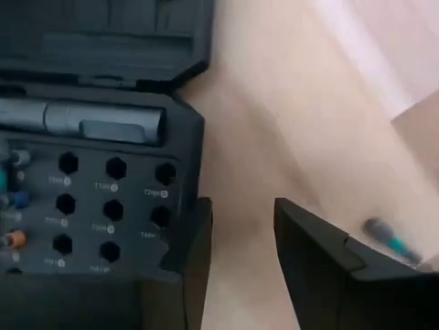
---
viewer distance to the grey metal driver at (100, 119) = 4.2 inches
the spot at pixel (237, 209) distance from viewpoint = 4.5 inches
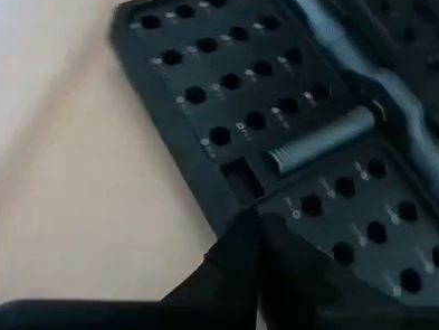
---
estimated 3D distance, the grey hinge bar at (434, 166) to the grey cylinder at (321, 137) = 1.6 inches
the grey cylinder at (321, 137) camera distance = 5.0 inches
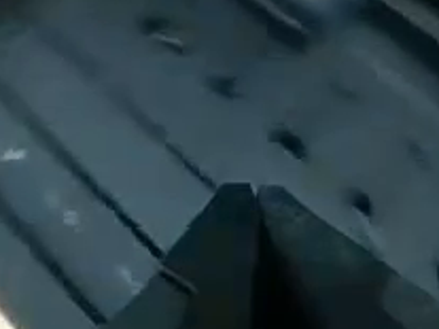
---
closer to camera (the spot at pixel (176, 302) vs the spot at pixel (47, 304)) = the spot at pixel (176, 302)
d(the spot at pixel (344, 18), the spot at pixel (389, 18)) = 0.4 inches
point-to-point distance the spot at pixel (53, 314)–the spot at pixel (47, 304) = 0.1 inches
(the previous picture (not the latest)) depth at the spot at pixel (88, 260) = 4.4 inches
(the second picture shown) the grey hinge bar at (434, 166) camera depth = 5.1 inches
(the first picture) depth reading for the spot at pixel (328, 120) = 4.3 inches
